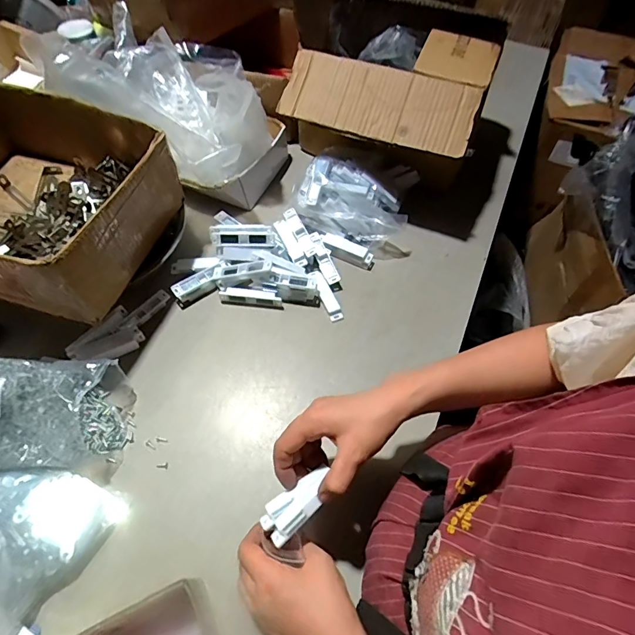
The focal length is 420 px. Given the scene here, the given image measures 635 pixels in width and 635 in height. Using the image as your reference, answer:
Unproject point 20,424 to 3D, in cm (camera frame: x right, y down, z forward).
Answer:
(-34.3, 12.3, 48.9)

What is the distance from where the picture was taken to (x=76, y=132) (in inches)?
24.08

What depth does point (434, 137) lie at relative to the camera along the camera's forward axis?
1.952ft

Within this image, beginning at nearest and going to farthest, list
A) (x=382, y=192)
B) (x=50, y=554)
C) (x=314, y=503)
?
(x=314, y=503) < (x=50, y=554) < (x=382, y=192)

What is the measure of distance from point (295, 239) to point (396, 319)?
20.1 centimetres

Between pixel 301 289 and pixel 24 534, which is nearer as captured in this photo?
pixel 24 534

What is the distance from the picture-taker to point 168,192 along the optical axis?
59.2 cm

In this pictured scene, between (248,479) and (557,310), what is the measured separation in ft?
2.479

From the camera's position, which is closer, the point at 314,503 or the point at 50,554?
the point at 314,503

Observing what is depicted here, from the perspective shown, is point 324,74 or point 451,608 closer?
point 451,608

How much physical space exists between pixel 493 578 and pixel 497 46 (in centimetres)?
72.1

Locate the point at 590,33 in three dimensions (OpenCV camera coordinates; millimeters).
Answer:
(781, -811, 1212)

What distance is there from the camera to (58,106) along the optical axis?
1.910ft

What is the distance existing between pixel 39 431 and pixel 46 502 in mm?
83

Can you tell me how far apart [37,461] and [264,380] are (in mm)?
277

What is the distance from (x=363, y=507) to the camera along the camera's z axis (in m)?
0.494

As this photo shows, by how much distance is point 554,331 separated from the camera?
426 millimetres

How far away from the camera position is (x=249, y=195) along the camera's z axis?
2.360 ft

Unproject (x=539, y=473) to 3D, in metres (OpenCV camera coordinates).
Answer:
(0.123, 0.087, 0.235)

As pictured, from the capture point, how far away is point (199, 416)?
54.7 cm

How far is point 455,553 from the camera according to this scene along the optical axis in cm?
28.7

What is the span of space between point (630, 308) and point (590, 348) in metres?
0.090

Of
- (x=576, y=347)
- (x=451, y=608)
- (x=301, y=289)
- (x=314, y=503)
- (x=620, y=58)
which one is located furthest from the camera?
(x=620, y=58)
